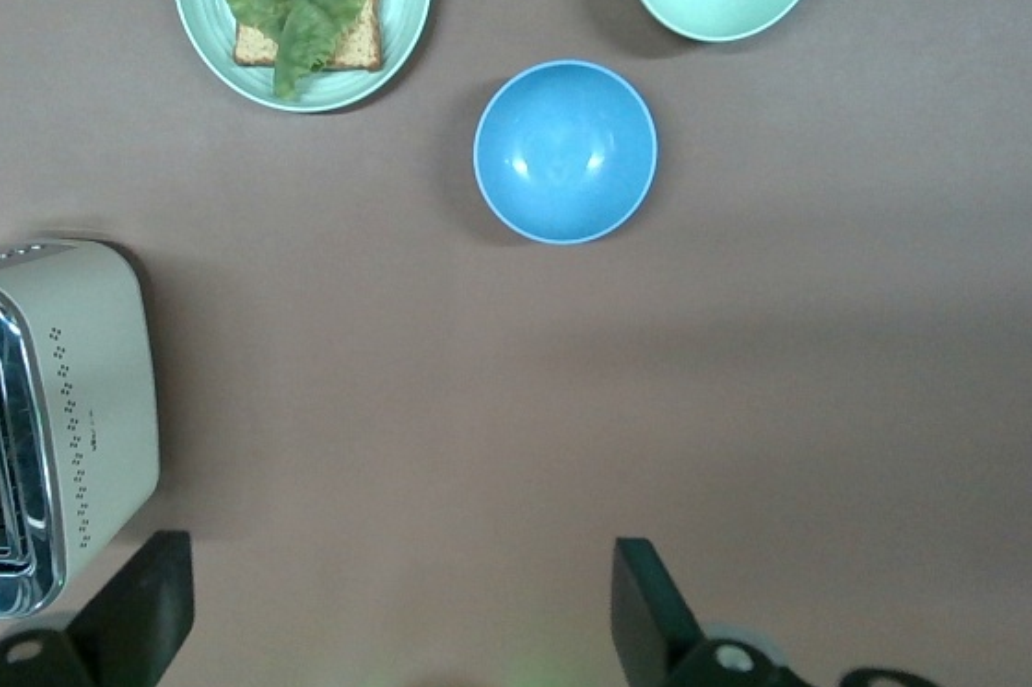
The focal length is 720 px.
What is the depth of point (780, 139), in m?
0.57
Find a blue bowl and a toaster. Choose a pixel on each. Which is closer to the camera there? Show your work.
Blue bowl: pixel (566, 131), depth ≈ 56.9 cm
Toaster: pixel (19, 352), depth ≈ 45.5 cm
Comparison: 45.5 < 56.9
Closer: toaster
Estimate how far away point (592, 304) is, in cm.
61.2
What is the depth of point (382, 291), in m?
0.62
